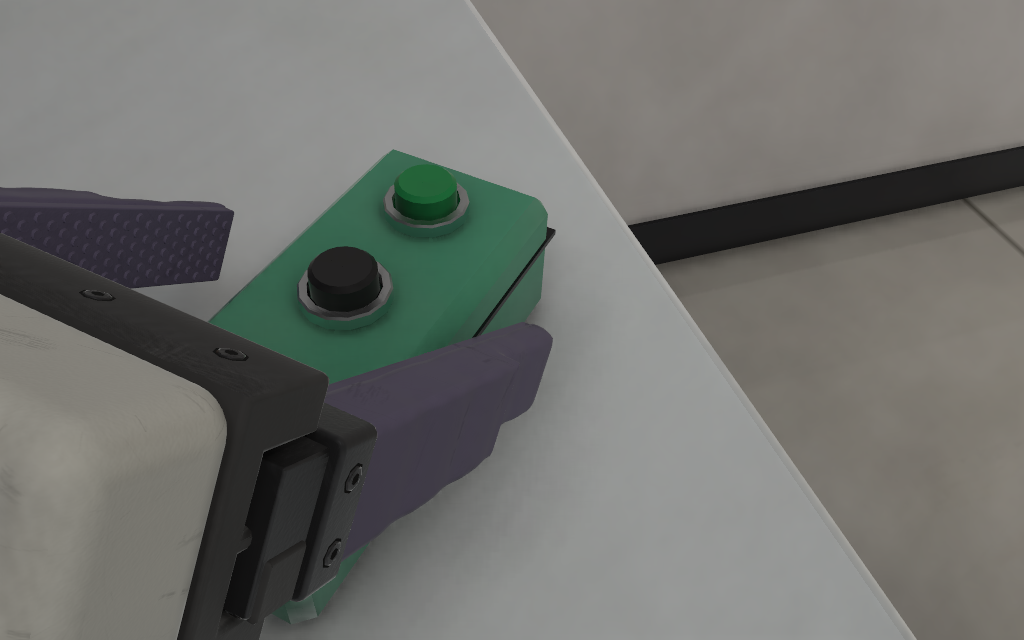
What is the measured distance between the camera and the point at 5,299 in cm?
11.3

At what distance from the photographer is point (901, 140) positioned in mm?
1541

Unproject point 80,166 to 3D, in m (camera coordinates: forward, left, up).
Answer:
(0.379, 0.186, 0.066)

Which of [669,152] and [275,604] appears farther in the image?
[669,152]

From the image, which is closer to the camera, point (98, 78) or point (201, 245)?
point (201, 245)

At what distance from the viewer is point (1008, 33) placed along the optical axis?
4.731 ft

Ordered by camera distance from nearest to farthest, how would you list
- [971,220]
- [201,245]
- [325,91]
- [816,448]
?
[201,245]
[325,91]
[816,448]
[971,220]

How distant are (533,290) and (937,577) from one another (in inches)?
41.34

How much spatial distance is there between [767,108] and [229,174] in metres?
1.162

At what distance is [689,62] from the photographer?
1267mm

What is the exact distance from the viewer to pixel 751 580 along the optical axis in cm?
25.5

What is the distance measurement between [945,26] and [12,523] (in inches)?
61.69

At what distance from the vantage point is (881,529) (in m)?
1.189

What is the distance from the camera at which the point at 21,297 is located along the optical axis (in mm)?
118

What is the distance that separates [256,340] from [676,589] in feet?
0.455

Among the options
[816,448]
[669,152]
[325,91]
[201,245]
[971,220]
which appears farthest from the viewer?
[971,220]

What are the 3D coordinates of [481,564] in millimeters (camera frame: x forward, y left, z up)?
(255, 9, -71)

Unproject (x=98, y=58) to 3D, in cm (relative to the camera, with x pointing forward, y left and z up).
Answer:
(44.1, 20.7, 13.1)

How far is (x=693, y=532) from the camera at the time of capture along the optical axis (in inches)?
10.44

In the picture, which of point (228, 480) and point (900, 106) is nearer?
point (228, 480)

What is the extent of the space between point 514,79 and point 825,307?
1.174 m

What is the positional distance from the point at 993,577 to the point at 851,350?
0.403m

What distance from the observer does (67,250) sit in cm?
22.5
